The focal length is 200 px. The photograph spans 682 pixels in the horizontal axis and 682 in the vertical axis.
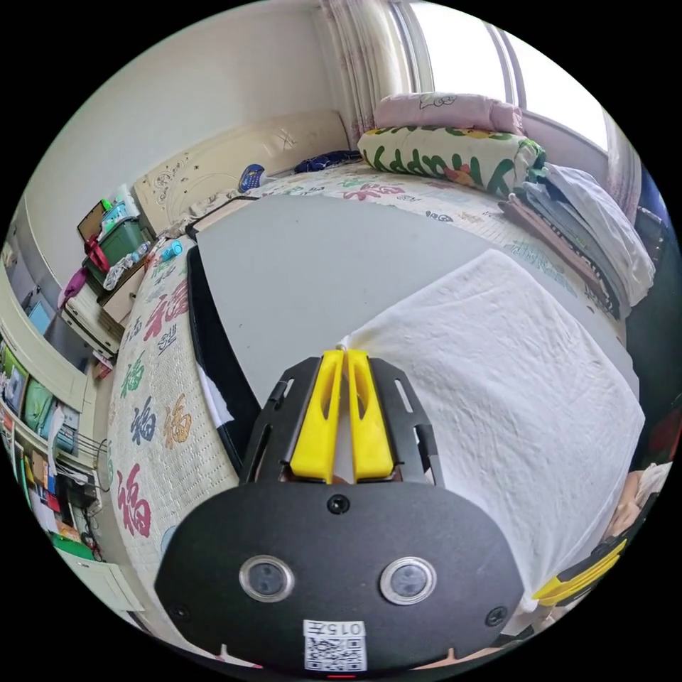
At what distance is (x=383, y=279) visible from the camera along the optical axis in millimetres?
435

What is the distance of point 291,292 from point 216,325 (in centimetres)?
21.8

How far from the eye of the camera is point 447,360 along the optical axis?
0.301 meters

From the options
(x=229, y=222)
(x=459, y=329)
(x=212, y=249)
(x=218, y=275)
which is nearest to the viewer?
(x=459, y=329)

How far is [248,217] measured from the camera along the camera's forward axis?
1.027m

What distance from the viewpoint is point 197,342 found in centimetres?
43.5

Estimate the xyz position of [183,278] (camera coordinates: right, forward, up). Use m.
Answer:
(-0.770, 0.740, 0.334)

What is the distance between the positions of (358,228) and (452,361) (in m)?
0.553

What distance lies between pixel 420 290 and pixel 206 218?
2.305 meters

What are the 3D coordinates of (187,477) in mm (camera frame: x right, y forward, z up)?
(-301, 262, -247)

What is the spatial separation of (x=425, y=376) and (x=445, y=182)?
1550 millimetres

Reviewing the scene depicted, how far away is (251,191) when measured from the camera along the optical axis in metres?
1.760

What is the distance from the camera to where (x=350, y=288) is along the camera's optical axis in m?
0.436

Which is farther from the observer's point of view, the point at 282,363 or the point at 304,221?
the point at 304,221

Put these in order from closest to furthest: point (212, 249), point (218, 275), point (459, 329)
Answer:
point (459, 329) < point (218, 275) < point (212, 249)

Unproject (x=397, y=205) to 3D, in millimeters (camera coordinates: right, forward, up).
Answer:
(234, 729, 626)

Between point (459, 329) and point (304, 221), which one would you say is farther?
point (304, 221)

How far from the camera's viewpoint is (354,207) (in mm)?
754

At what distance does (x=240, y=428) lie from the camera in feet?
0.980

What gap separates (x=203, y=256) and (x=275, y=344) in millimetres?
830

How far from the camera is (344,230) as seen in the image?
61.9 cm

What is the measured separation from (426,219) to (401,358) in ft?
1.985

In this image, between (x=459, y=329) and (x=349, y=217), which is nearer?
(x=459, y=329)
